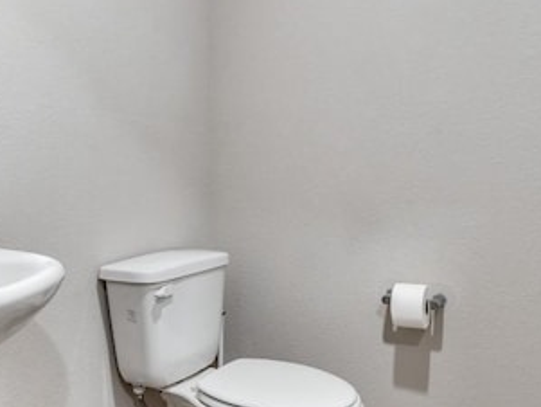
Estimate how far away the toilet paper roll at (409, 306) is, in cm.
163.0
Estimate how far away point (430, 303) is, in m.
1.674
